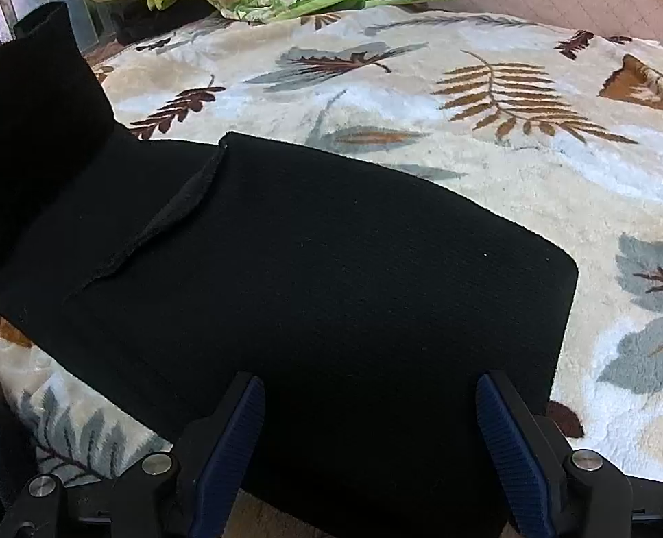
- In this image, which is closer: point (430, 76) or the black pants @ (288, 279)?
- the black pants @ (288, 279)
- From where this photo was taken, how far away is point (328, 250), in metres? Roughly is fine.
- 0.14 m
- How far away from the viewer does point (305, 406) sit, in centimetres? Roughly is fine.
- 12 cm
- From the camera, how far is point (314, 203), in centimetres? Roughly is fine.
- 16 cm
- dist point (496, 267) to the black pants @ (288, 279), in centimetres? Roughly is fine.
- 7 cm
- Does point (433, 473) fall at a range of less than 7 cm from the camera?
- no
